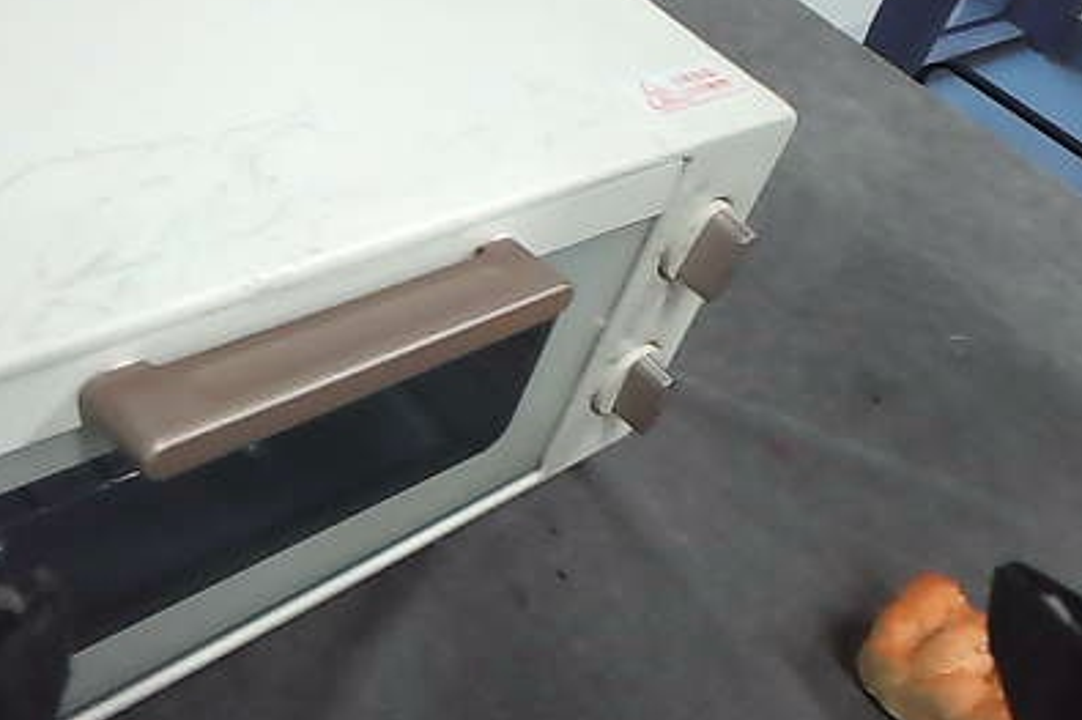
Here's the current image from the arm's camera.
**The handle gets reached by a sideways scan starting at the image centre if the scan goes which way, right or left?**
Left

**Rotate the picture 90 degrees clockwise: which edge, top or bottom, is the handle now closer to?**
Top

